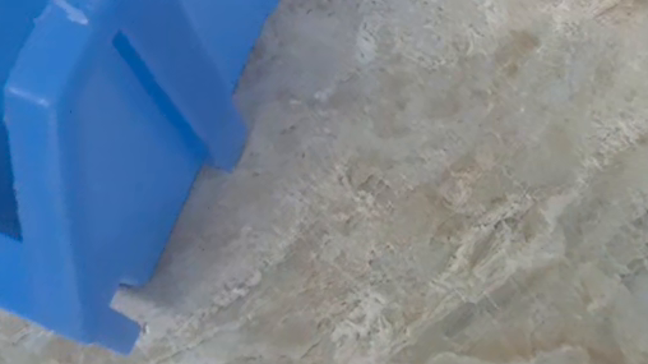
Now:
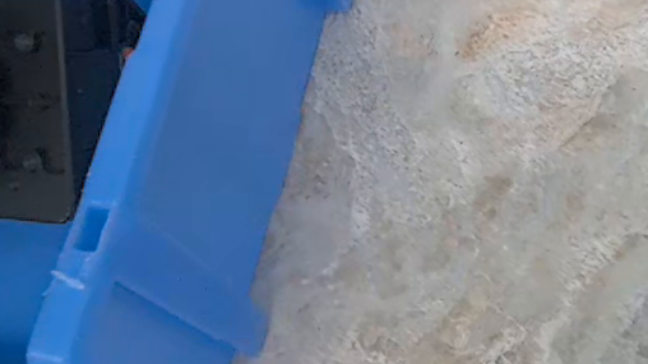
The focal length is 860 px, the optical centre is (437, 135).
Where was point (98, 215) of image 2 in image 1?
out of view
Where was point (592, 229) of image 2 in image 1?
[618, 108]
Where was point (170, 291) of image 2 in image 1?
[168, 64]
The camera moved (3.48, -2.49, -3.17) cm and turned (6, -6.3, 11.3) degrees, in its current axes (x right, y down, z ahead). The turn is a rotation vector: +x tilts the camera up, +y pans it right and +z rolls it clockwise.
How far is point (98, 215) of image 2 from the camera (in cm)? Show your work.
Same point in image 1: out of view, so can't triangulate
Estimated depth ≈ 21.9 cm
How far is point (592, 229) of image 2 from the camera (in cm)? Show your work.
Same point in image 1: (618, 108)
Lens distortion: small
Corrected for the turn = (618, 108) rotated by (-6, 6.3, -11.3) degrees = (719, 153)
Disparity in x = 719 - 592 = 127 px
Pixels from centre = 719 - 437 = 282 px
Depth = (focal length · move right - pixels from centre · move ahead) / disparity = (860 · 3.48 - 282 · (-3.17)) / 127 = (2992.8 - (-893.94)) / 127 = 3886.74 / 127 = 30.6 cm
